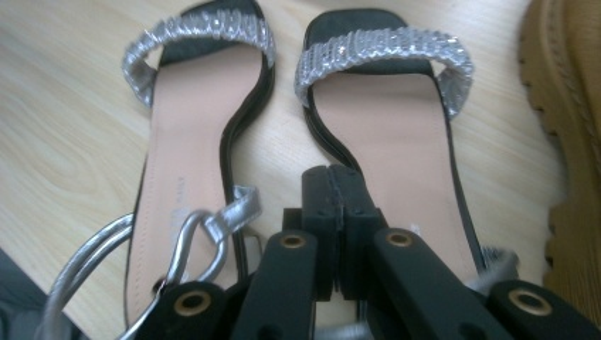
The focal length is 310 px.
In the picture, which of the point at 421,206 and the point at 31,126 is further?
the point at 31,126

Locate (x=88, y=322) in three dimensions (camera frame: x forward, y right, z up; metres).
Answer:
(0.181, -0.125, -0.090)

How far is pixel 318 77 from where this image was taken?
17.8cm

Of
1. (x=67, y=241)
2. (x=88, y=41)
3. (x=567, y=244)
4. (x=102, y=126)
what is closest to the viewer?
(x=567, y=244)

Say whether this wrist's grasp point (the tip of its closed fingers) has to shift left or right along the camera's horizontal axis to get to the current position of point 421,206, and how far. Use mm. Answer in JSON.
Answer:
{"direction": "right", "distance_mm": 55}

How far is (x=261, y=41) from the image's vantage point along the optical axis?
0.200 meters

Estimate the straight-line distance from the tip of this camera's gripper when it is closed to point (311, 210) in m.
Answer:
0.033

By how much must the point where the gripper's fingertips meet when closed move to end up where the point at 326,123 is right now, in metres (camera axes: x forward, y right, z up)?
(0.072, 0.007, 0.034)

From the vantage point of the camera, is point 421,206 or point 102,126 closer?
point 421,206

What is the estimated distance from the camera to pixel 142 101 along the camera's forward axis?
0.220 meters

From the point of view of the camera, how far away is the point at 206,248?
13.6cm

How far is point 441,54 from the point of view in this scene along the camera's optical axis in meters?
0.162

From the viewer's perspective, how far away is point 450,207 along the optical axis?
0.159 meters

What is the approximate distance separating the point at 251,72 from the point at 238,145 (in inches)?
1.88

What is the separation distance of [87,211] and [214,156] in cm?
10.2

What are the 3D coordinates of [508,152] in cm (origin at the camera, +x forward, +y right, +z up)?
(17.8, 12.1, 1.0)

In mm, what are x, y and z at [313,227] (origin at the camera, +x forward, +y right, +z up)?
(77, 4, -14)

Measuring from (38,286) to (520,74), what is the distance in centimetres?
33.7

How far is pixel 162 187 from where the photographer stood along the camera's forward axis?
0.170 metres

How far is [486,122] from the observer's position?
0.609 feet

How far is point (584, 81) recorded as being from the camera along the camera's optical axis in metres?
0.159

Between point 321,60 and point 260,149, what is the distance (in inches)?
2.64

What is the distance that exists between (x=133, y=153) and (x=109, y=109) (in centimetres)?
4.6

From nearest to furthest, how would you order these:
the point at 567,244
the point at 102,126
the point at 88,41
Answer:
the point at 567,244 → the point at 102,126 → the point at 88,41

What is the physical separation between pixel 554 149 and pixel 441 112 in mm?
67

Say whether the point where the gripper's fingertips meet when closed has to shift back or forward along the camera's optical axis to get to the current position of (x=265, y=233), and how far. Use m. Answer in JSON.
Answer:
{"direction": "forward", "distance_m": 0.070}

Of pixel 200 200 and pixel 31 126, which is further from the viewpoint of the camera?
pixel 31 126
